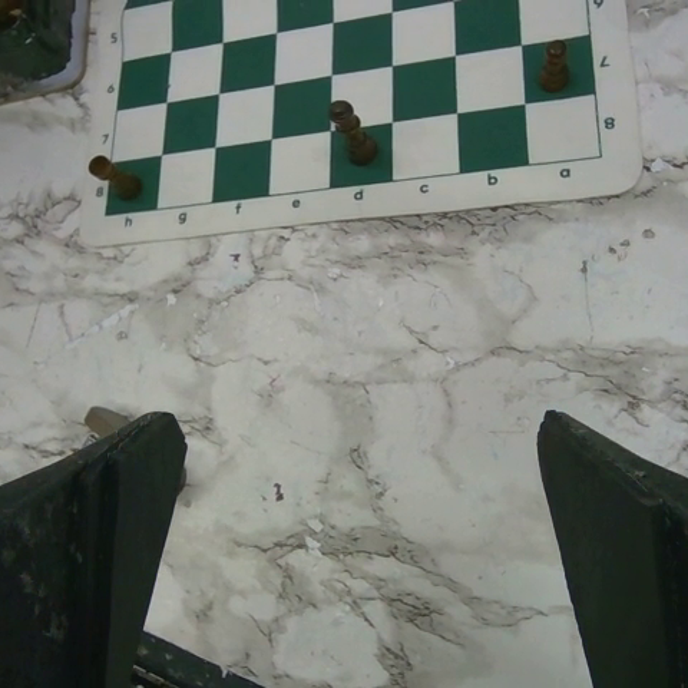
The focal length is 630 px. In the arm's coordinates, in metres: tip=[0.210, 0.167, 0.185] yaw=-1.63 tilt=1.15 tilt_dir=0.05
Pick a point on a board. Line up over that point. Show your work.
Board: pixel (230, 70)
Going straight down, the gripper lands at: (456, 472)
Error right in the image ≈ -0.130 m
Error up in the image ≈ 0.250 m
Image right, in the arm's axes = (cos(yaw), sin(yaw)) = (cos(-1.63), sin(-1.63)) = (-0.059, -0.998)
Image up, in the arm's axes = (-sin(yaw), cos(yaw)) = (0.998, -0.059)
Move = error right × image right + error up × image up = -0.130 × (-0.059, -0.998) + 0.250 × (0.998, -0.059) = (0.257, 0.115) m
New position = tip + move = (0.210, 0.167) + (0.257, 0.115) = (0.467, 0.282) m
Distance to move = √(0.257² + 0.115²) = 0.282 m
Lined up before the move (within 0.02 m)? 0.282 ≥ 0.02, so no
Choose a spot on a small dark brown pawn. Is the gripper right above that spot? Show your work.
Small dark brown pawn: pixel (555, 72)
Going straight down, the gripper lands at: (456, 472)
Error right in the image ≈ 0.064 m
Error up in the image ≈ 0.202 m
Image right, in the arm's axes = (cos(yaw), sin(yaw)) = (cos(-1.63), sin(-1.63)) = (-0.059, -0.998)
Image up, in the arm's axes = (-sin(yaw), cos(yaw)) = (0.998, -0.059)
Move = error right × image right + error up × image up = 0.064 × (-0.059, -0.998) + 0.202 × (0.998, -0.059) = (0.198, -0.076) m
New position = tip + move = (0.210, 0.167) + (0.198, -0.076) = (0.408, 0.091) m
Distance to move = √(0.198² + (-0.076)²) = 0.212 m
Lined up (within 0.02 m)? 0.212 ≥ 0.02, so no
